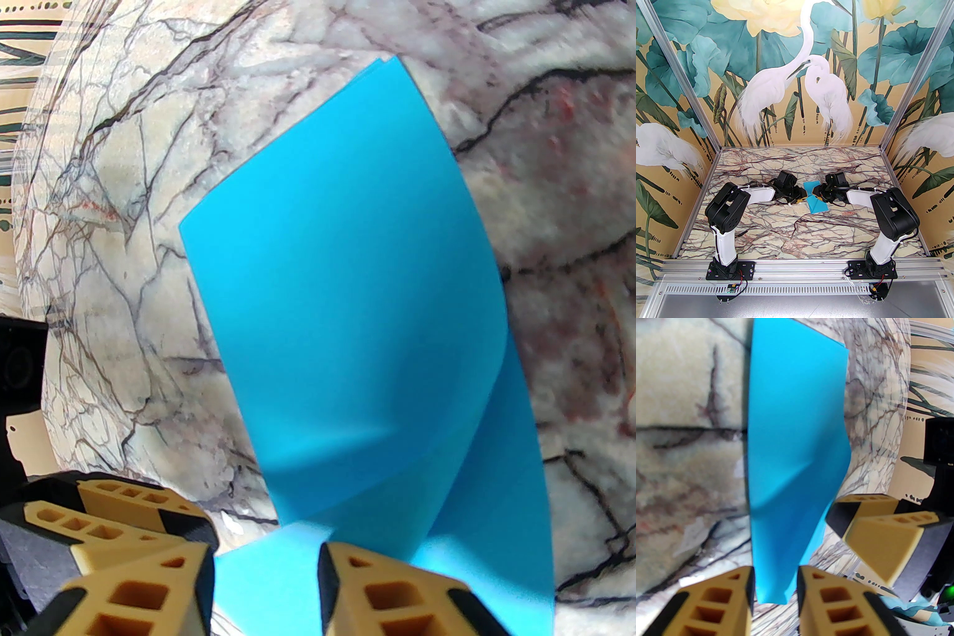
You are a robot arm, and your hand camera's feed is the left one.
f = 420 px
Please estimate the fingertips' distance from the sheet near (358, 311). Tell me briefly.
Approximately 0.057 m.

